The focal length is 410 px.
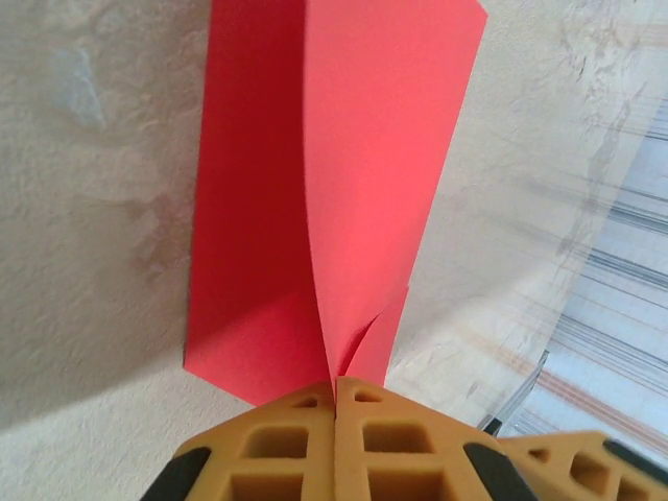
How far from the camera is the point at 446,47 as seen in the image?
0.121m

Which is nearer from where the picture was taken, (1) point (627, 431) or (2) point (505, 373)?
(2) point (505, 373)

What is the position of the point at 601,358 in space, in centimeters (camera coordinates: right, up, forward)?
(41.4, -16.8, 61.2)

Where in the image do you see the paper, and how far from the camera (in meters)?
[355, 157], 0.101 meters

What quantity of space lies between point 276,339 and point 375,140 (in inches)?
2.23

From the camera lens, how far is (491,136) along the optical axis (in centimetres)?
17.3

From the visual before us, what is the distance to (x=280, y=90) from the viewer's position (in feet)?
0.250

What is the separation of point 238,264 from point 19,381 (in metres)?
0.044

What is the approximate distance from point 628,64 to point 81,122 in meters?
0.364

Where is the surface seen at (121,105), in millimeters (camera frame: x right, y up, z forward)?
(-34, 23, 65)

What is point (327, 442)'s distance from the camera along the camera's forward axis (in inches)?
2.56

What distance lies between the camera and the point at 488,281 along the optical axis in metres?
0.255

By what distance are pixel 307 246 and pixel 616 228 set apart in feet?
2.050

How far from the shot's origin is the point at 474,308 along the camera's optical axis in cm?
25.5

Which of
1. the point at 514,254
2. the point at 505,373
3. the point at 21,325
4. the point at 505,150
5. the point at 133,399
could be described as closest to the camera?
the point at 21,325

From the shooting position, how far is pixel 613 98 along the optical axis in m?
0.302

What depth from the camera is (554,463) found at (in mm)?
123

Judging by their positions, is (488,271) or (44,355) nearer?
(44,355)
